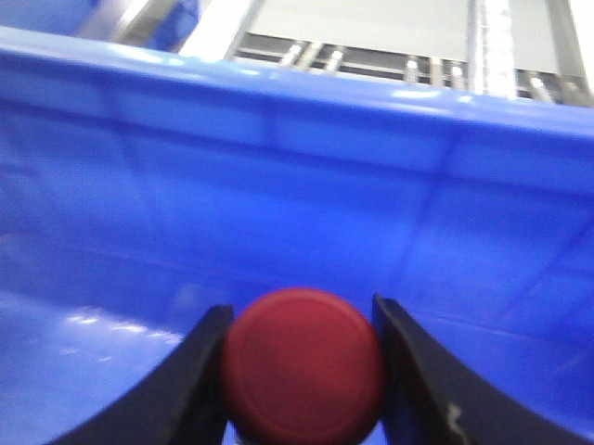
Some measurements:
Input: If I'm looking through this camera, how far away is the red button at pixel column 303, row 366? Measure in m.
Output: It's about 0.099 metres away.
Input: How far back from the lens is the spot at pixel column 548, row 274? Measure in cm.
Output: Around 22.3 centimetres.
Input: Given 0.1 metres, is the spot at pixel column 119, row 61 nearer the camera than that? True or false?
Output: false
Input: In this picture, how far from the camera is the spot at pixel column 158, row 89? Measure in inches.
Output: About 7.3 inches.
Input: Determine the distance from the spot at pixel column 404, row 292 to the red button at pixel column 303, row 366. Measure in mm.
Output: Straight line: 177 millimetres.
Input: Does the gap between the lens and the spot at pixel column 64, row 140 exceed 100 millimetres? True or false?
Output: true
